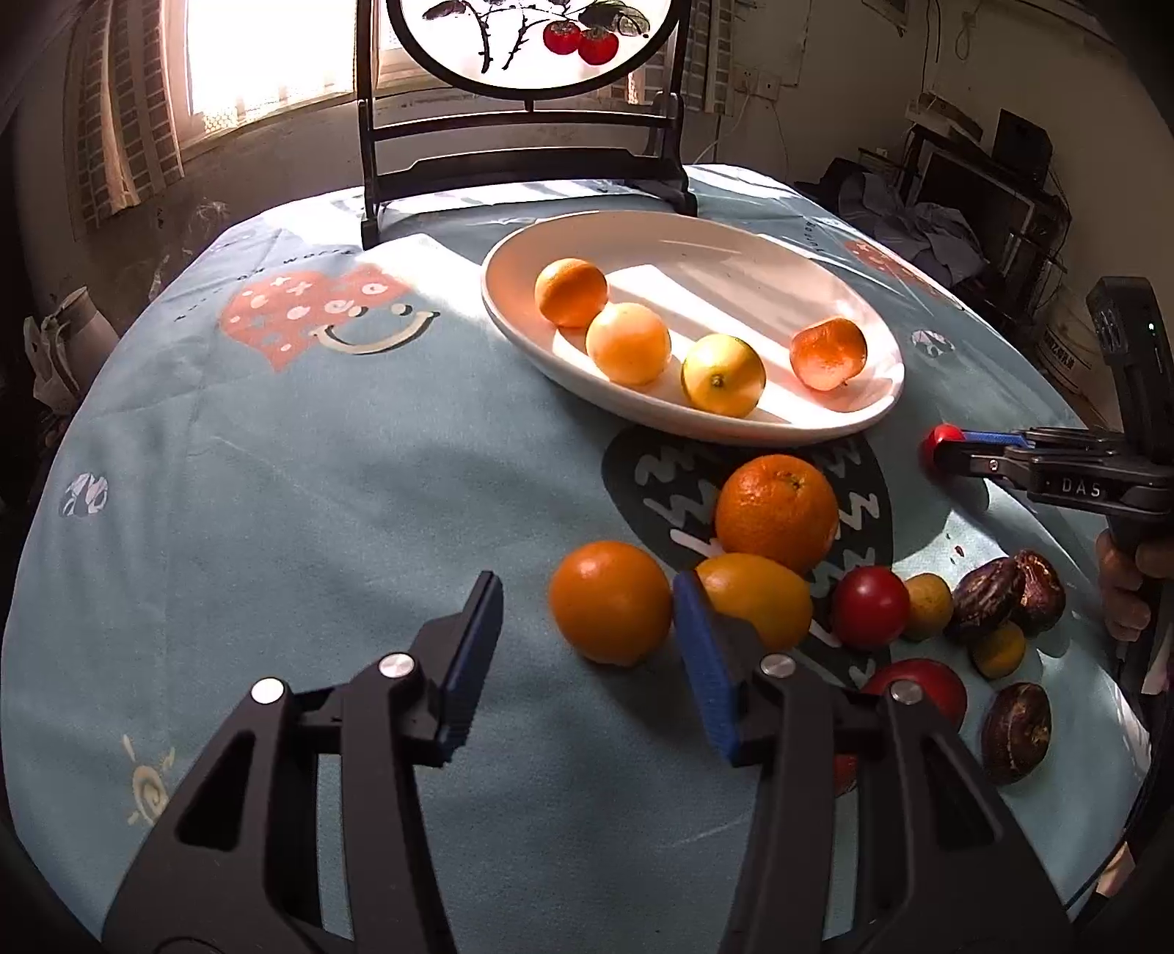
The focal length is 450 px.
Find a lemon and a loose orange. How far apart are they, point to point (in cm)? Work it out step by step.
Lemon: at (723, 375), depth: about 17.5 cm
Loose orange: at (610, 602), depth: about 11.6 cm
Difference across the image: about 8.8 cm
Depth difference = 17.5 - 11.6 = 5.9 cm
Distance = sqrt(difference across the image^2 + depth difference^2) = sqrt(8.8^2 + 5.9^2) = 10.6 cm
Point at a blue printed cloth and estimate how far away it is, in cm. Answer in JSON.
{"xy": [294, 478], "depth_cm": 16.6}
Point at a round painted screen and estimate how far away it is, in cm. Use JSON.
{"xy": [524, 158], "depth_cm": 40.9}
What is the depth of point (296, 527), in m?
0.151
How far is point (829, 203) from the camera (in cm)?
97.7
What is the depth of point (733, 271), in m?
0.324
